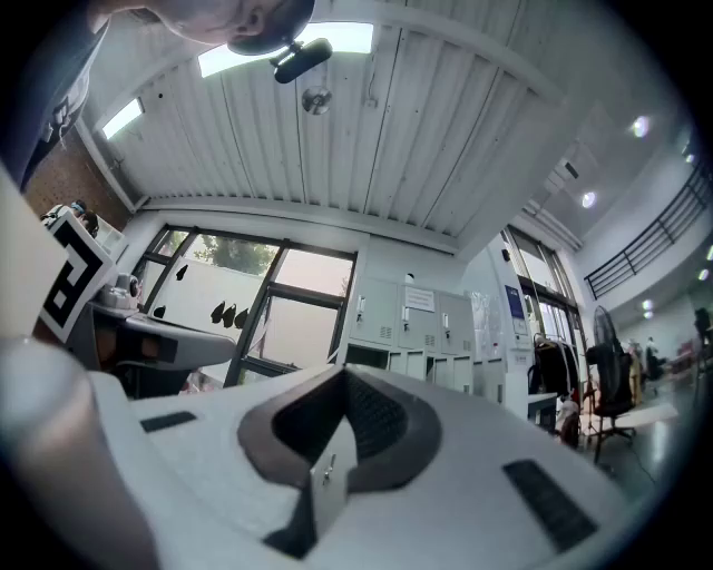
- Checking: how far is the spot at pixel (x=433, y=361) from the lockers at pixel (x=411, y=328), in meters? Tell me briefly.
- Roughly 0.24 m.
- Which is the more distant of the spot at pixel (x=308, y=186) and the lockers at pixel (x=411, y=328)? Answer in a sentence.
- The spot at pixel (x=308, y=186) is further.
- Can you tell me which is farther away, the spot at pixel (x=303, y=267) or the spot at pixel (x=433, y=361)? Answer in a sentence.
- The spot at pixel (x=303, y=267) is more distant.
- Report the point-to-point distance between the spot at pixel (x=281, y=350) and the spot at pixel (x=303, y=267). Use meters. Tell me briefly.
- About 0.98 m.
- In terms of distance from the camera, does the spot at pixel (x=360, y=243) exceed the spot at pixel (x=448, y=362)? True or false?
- true
